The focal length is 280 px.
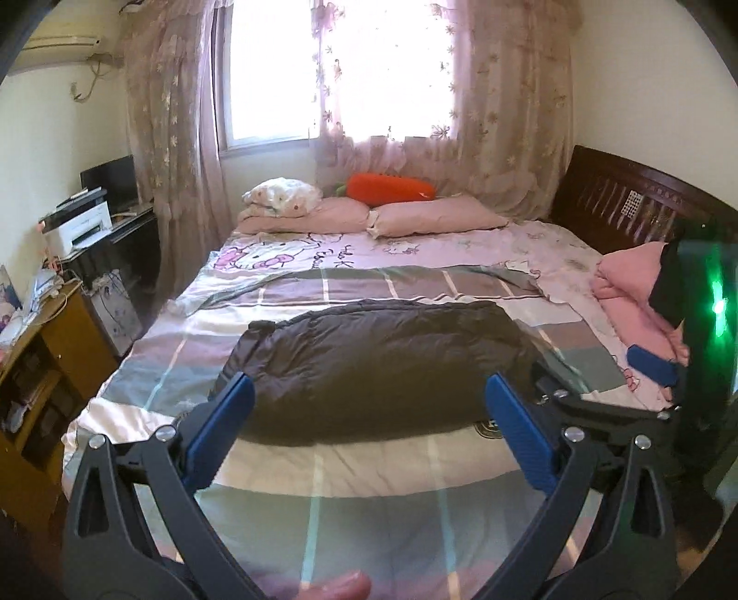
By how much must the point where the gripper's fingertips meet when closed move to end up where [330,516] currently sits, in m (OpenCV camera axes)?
(-0.058, 0.302, 0.204)

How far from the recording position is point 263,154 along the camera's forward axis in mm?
1474

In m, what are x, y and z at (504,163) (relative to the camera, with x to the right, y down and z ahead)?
(0.835, -0.816, 1.475)

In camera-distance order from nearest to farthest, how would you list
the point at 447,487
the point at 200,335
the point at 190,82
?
the point at 447,487 → the point at 200,335 → the point at 190,82

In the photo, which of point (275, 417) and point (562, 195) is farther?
point (562, 195)

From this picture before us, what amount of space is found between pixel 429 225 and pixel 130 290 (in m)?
1.884

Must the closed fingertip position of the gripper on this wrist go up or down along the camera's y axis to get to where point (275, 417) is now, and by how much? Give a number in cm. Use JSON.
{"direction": "down", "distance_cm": 15.5}

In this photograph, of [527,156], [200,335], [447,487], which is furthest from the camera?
[527,156]

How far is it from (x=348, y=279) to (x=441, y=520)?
74.3cm

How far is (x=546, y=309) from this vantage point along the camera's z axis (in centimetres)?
77.6

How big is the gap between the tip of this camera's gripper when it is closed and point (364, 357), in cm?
31.9

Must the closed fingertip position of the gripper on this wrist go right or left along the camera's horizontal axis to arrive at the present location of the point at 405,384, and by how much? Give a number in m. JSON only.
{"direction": "right", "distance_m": 0.057}

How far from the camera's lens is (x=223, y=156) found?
1.453 meters

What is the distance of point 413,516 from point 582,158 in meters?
2.027

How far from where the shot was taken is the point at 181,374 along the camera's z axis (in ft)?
1.810

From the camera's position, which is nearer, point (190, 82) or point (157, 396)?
point (157, 396)

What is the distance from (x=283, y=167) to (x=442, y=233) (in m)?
0.999

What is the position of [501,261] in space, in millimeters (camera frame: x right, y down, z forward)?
(535, -135, 1054)

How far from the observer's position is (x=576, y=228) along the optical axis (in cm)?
137.7

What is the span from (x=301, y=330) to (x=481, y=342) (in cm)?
33.8

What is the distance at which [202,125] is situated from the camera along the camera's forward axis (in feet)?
4.073

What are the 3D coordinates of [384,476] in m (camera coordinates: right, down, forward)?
(0.026, 0.299, 0.402)

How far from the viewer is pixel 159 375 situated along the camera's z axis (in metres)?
0.537

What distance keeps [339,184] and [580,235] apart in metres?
1.475

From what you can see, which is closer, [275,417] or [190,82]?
[275,417]

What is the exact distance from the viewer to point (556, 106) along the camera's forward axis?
1.198 meters

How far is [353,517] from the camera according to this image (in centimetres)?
33.7
